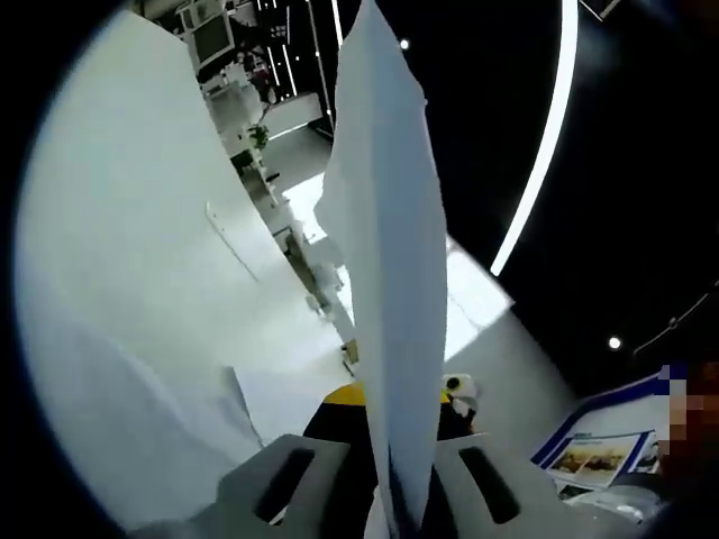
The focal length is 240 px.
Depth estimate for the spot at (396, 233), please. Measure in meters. 0.062m
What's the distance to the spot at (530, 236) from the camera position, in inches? 88.8in
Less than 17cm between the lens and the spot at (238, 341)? No
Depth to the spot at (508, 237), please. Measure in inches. 81.7in
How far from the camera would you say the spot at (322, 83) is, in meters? 3.819m
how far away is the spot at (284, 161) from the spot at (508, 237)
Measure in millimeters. 5293mm
